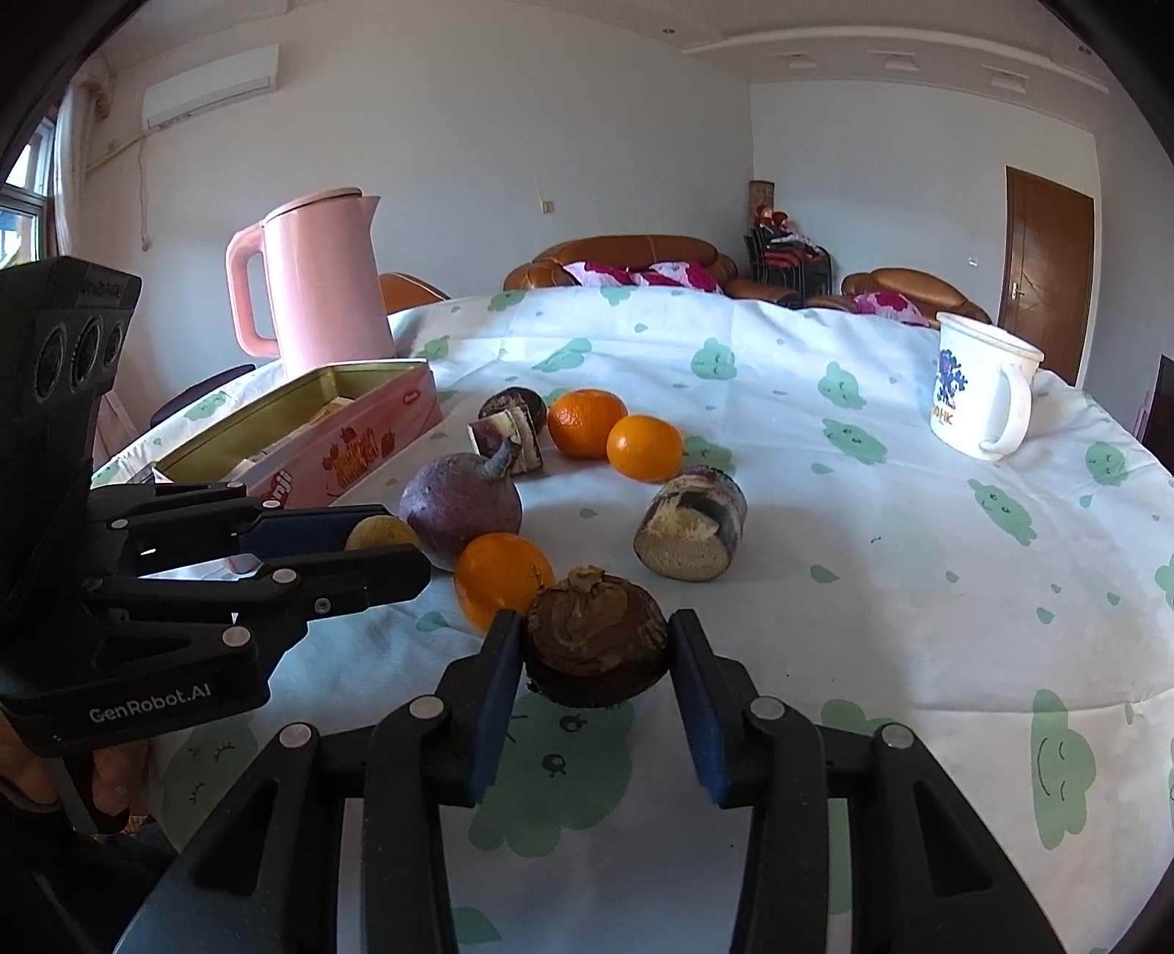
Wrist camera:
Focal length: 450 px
Which direction, left or right, would you tug the mug to get it nearer the middle of the image? left
If the image were cropped to keep only x < width / 2, would the mug be cut out? yes
Printing this photo line by line beginning at the top, would the mug start printing later than the dark brown fruit at pixel (596,634)? no
With +z pointing forward from the camera, does the dark brown fruit at pixel (596,634) have the lesser z coordinate compared with the mug? yes
